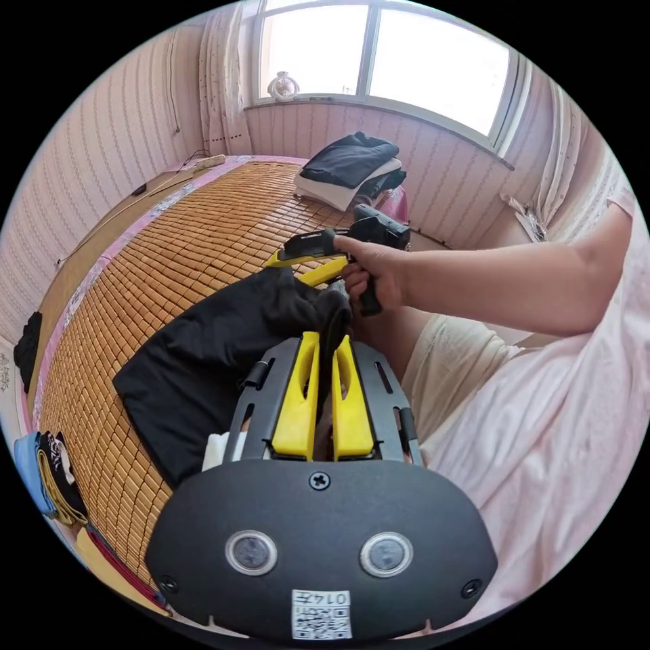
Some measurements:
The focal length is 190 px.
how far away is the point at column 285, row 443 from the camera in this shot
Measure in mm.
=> 59
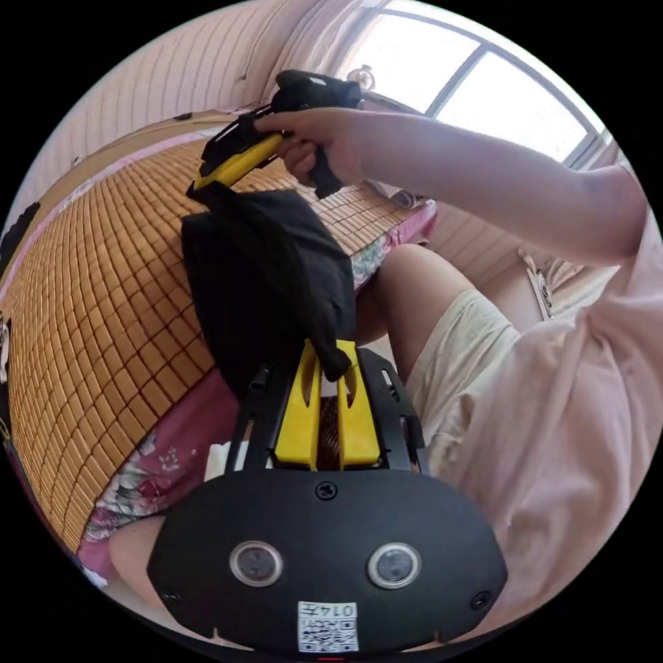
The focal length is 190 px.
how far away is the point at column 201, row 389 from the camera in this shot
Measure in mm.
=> 225
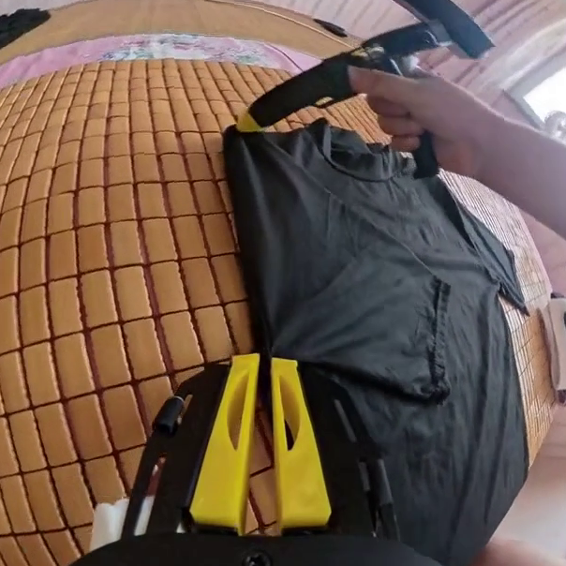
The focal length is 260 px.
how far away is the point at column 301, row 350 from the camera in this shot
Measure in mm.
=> 210
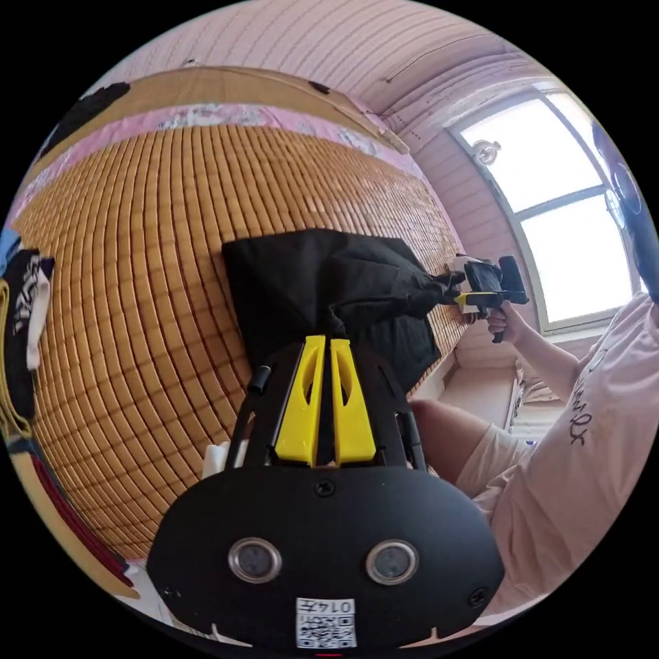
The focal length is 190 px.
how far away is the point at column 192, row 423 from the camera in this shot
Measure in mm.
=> 206
